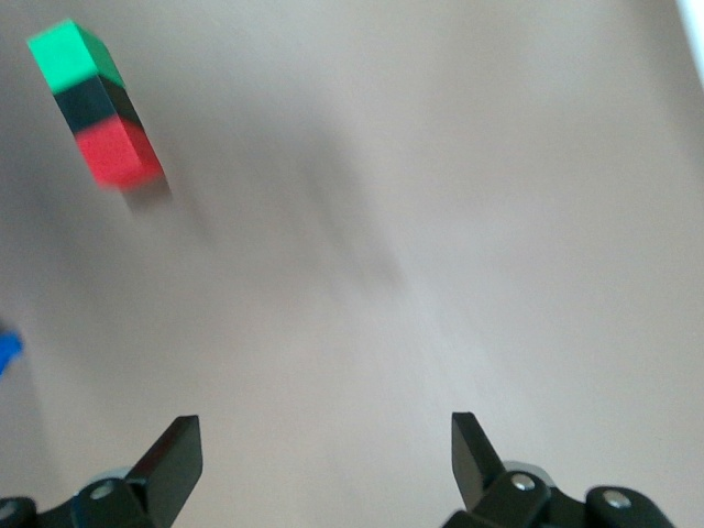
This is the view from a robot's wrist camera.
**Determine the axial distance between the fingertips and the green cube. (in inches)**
Approx. 5.6 inches

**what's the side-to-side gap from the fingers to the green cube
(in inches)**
Left by 7.0 inches

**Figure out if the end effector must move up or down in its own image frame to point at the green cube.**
Up

